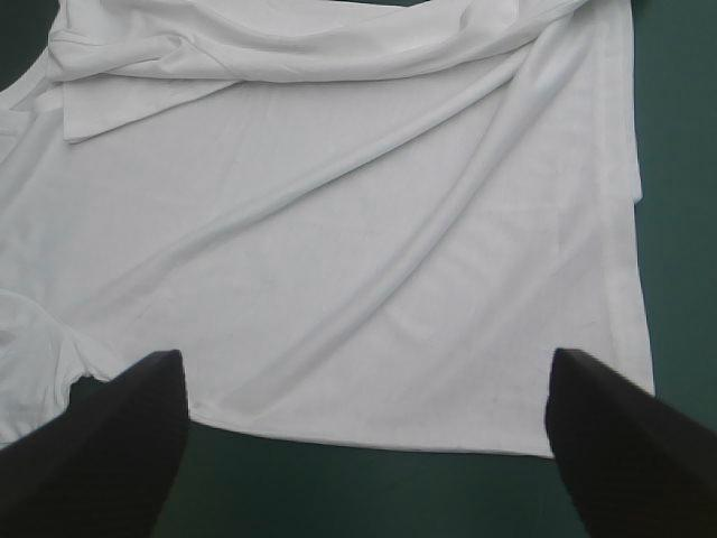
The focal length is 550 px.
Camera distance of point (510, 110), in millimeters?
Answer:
~403 mm
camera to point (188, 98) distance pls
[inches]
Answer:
~19.3 in
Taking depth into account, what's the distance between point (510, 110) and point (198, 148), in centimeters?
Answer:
~25.9 cm
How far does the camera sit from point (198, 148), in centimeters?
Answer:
~47.8 cm
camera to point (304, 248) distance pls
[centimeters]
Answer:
~42.3 cm
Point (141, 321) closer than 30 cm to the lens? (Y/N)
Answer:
N
